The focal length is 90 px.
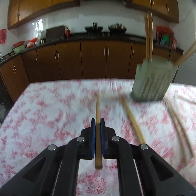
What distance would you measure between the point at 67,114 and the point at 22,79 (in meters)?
1.690

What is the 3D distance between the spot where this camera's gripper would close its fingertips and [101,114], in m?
0.119

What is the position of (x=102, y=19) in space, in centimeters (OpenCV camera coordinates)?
(9.5, -148.1, 129.0)

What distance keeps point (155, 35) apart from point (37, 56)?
7.790ft

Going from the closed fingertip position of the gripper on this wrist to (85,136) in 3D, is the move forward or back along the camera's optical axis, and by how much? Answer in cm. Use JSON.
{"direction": "back", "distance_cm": 5.0}

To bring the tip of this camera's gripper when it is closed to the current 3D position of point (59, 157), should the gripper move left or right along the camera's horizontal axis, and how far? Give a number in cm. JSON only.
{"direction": "left", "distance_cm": 3.0}

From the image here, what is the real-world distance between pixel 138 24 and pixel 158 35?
1.631ft

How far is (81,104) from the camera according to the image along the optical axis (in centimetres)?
27.6

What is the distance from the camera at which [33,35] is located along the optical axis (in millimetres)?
1332

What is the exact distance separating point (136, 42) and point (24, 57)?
188.7 cm

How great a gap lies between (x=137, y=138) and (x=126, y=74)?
56.05 inches

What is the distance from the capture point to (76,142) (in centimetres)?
6.8

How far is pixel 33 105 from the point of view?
267mm

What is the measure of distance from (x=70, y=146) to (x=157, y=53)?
1.698 metres

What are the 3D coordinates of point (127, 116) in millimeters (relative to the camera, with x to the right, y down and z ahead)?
(81, 51, 240)

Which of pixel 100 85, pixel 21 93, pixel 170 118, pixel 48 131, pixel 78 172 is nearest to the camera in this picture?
pixel 78 172

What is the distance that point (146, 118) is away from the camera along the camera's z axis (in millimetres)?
233

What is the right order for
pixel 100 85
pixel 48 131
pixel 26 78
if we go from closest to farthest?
pixel 48 131, pixel 100 85, pixel 26 78

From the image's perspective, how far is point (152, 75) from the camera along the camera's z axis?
0.217m

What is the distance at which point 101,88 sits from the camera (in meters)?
0.340

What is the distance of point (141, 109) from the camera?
26.0 cm

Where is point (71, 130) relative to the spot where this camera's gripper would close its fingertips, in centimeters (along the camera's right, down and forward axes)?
(-6.1, 4.3, 7.5)

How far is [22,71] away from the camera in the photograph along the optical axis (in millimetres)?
1225

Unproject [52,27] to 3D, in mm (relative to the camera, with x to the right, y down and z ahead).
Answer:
(-914, -1404, 1281)

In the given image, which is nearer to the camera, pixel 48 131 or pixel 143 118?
pixel 48 131

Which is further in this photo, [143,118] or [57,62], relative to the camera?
[57,62]
